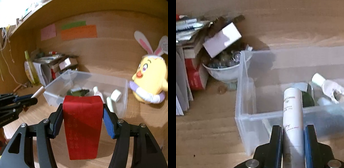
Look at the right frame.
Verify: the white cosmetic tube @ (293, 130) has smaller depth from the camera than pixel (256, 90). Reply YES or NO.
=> YES
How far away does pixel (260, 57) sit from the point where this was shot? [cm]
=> 31.4 centimetres
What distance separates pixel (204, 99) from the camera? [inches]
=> 13.2 inches
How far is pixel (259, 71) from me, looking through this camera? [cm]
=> 33.2 centimetres
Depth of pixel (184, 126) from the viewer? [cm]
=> 27.9 centimetres
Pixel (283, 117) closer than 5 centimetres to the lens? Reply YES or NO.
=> NO
